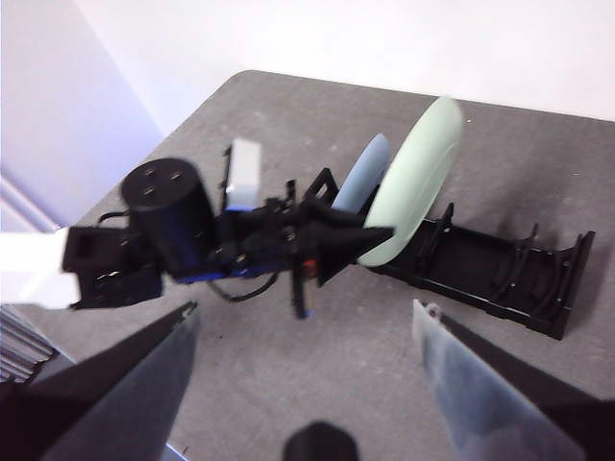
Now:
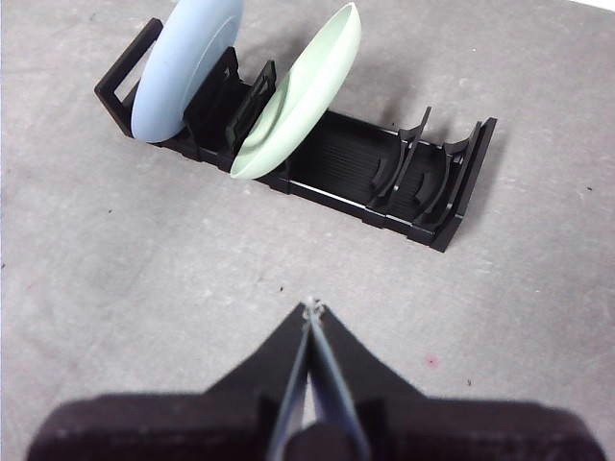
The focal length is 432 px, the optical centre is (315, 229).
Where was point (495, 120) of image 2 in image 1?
[593, 233]
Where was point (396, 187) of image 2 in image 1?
[513, 285]
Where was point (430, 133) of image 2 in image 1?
[541, 242]
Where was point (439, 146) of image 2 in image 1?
[550, 252]
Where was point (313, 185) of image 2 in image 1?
[444, 283]
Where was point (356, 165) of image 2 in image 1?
[479, 267]
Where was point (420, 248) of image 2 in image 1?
[539, 336]
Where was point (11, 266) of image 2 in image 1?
[226, 337]
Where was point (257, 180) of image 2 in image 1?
[397, 277]
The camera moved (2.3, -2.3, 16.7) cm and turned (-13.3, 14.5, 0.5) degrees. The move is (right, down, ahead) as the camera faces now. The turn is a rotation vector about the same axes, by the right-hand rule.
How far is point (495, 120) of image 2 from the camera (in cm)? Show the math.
In image 1: (593, 233)
Lens distortion: small
Without the rotation = (593, 233) rotated by (13.3, -14.5, -0.5) degrees = (461, 134)
Shift in x = 461 - 495 = -34 px
Pixels from centre = 461 - 315 = 146 px
Depth = (focal length × move right - pixels from centre × move ahead) / shift = (432 × 2.3 - 146 × 16.7) / (-34) = (993.6 - 2438.2) / (-34) = -1444.6 / (-34) = 42.5 cm
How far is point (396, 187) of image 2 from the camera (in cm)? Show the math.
In image 1: (513, 285)
Lens distortion: small
Without the rotation = (513, 285) rotated by (13.3, -14.5, -0.5) degrees = (391, 182)
Shift in x = 391 - 396 = -5 px, too small to triangulate
Depth ≈ 43.4 cm
